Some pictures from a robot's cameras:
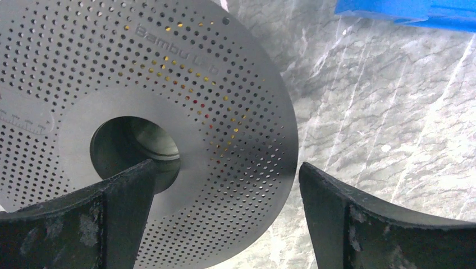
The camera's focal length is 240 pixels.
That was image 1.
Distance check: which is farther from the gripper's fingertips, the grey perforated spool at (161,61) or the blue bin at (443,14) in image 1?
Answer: The blue bin
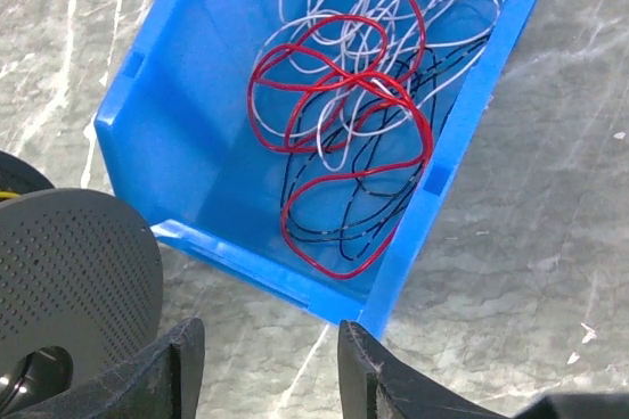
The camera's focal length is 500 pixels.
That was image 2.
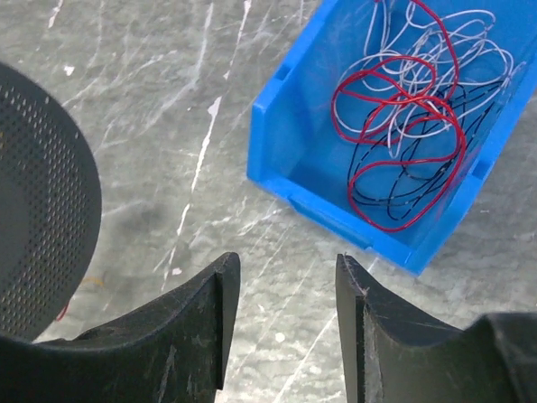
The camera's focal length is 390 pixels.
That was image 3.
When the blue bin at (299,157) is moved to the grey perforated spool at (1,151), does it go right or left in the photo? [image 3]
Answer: Left
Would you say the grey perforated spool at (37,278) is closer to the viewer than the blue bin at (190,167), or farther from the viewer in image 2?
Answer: Closer
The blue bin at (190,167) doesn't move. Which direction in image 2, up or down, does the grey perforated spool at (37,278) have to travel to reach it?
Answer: Up
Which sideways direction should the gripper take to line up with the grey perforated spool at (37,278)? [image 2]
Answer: Left
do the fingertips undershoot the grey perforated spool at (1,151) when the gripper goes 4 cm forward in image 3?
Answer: Yep
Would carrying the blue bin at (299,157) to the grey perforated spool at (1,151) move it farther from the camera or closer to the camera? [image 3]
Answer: Closer
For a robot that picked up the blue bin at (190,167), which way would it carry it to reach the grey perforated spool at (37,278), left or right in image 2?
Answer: Left
